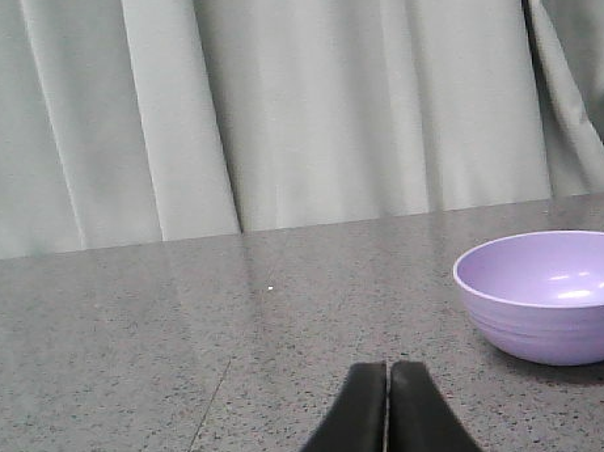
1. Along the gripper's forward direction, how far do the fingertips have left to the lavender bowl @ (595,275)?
13.1in.
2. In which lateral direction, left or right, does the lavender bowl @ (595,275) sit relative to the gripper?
Right.
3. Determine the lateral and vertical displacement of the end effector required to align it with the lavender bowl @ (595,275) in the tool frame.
6.1in to the right, then 4.8in down.
